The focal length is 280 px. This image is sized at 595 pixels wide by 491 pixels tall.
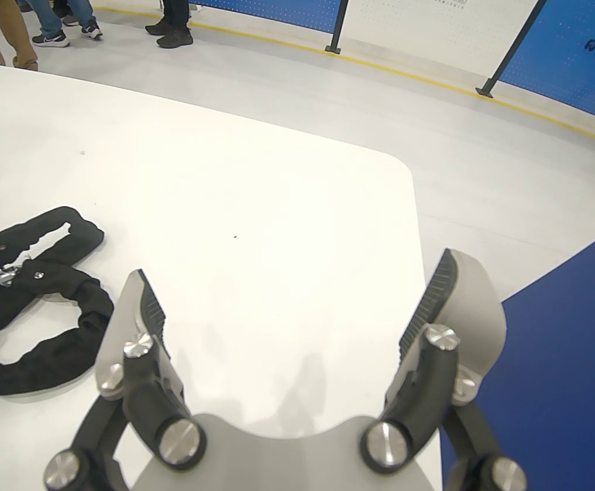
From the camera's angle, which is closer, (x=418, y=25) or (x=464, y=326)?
(x=464, y=326)

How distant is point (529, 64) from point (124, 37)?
10.923ft

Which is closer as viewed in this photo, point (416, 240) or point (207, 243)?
point (207, 243)

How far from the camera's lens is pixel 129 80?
67.52 inches

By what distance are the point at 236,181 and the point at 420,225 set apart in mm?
1214

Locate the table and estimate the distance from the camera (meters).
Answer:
[277, 221], 0.351 meters

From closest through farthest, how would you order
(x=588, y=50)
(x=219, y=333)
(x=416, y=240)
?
1. (x=219, y=333)
2. (x=416, y=240)
3. (x=588, y=50)

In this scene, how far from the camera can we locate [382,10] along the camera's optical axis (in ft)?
7.440

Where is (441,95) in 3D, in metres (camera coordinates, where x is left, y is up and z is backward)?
(-1.229, 1.263, -2.400)

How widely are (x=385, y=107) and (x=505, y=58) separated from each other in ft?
4.128

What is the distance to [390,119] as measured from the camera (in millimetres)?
1975

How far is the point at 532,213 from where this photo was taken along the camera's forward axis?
161.3 cm

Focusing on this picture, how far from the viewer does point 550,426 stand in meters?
0.311

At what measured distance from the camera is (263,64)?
2165mm

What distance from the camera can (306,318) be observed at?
0.279m

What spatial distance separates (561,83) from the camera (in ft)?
7.815

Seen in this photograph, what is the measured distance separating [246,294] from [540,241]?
5.830 feet

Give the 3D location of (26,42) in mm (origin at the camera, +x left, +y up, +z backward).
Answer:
(1586, 1200, -1435)
